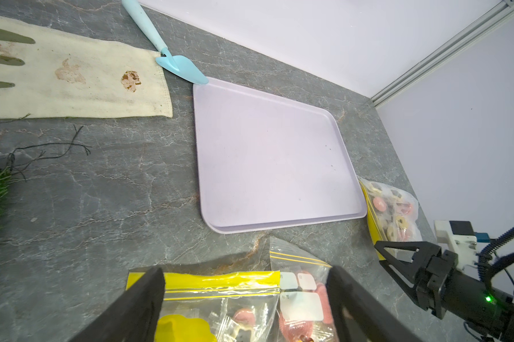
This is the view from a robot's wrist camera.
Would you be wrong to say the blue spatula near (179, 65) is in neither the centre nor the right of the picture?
no
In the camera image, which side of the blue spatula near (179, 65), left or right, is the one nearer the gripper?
right
